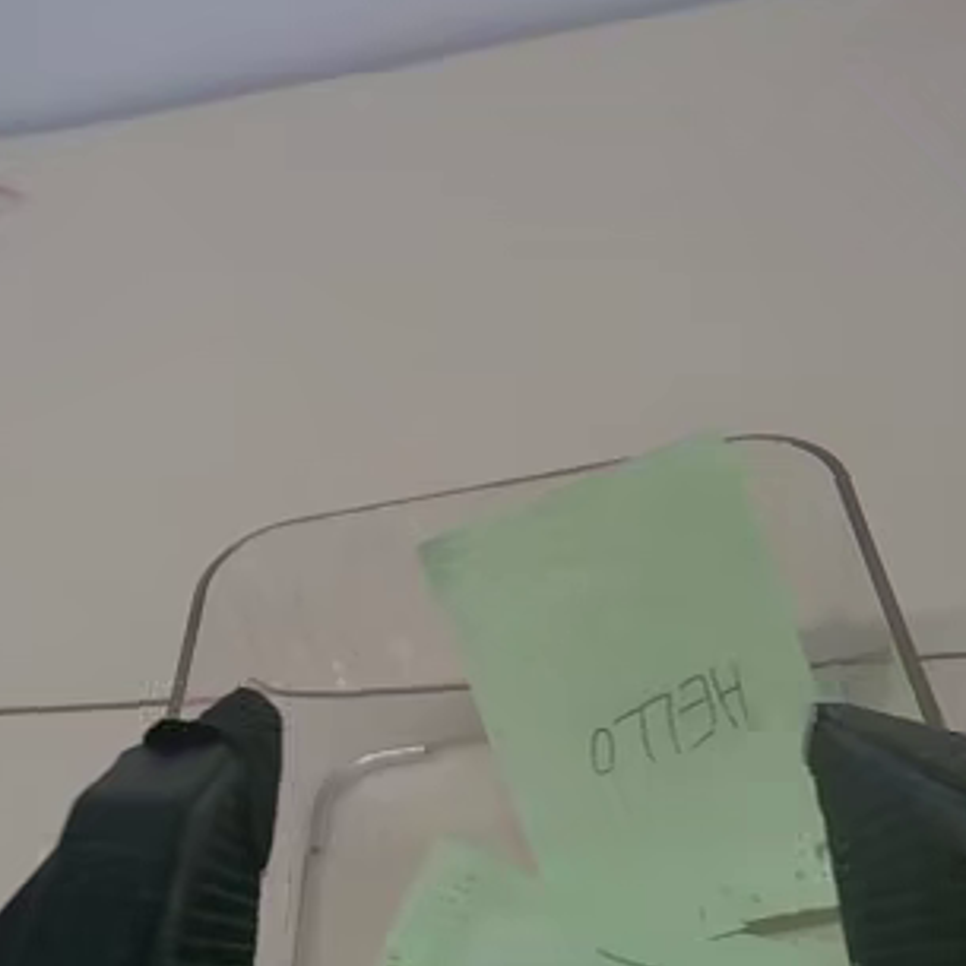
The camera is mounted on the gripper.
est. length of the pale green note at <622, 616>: 3 in.
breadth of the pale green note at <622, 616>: 2 in.
